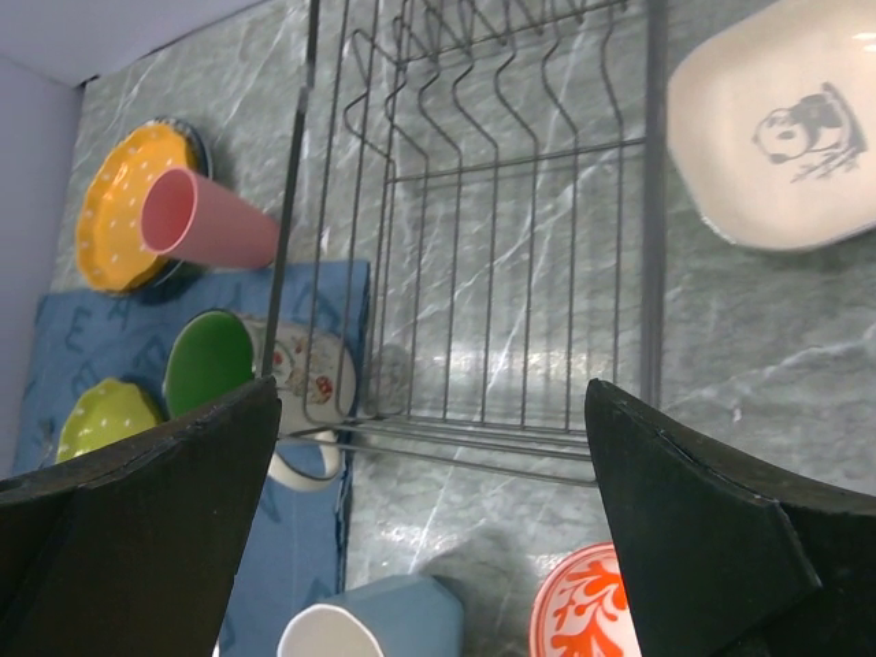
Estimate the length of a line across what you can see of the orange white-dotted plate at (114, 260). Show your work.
Actual span ≈ 19.6 cm
Opposite edges: (105, 291), (159, 124)
Span in the image = √((159 - 105)² + (291 - 124)²) = 176 px
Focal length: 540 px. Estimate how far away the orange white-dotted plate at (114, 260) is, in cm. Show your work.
Depth = focal length · actual span / span in the image = 540 · 19.6 / 176 = 60.1 cm
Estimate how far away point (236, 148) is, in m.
0.589
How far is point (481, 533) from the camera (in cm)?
38.6
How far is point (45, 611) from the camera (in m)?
0.067
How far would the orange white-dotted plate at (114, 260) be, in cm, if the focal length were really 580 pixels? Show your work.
Depth = focal length · actual span / span in the image = 580 · 19.6 / 176 = 64.6 cm
